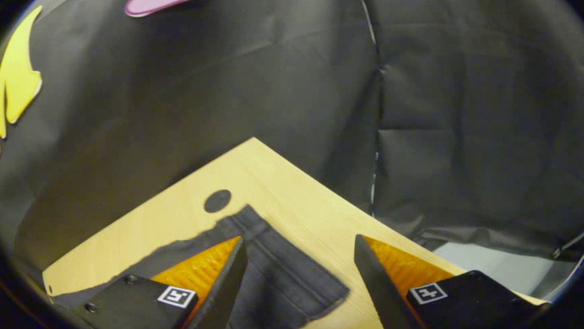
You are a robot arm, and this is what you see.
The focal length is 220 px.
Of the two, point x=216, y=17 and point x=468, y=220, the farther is point x=468, y=220.
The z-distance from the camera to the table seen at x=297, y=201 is 28.1 centimetres.
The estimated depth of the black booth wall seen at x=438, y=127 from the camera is 52.1 centimetres.
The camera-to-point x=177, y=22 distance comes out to 27.0 centimetres.
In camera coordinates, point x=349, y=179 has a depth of 66.4 centimetres.
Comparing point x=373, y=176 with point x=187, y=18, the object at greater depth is point x=373, y=176.
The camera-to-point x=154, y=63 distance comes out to 29.0 centimetres.
